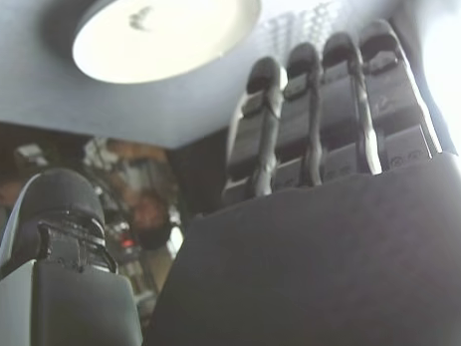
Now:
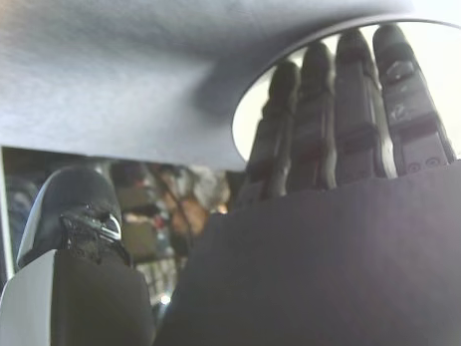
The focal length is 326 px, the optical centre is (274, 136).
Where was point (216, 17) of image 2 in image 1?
out of view
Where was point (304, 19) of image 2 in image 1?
out of view
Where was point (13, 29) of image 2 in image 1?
out of view
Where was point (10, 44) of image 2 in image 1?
out of view
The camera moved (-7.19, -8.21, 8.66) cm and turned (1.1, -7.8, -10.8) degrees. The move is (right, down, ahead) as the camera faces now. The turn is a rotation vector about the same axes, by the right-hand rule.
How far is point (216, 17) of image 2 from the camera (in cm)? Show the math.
Same point in image 1: out of view, so can't triangulate
Depth ~ 15.0 cm
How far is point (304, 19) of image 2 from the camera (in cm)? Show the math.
Same point in image 1: out of view, so can't triangulate
Depth ~ 16.8 cm
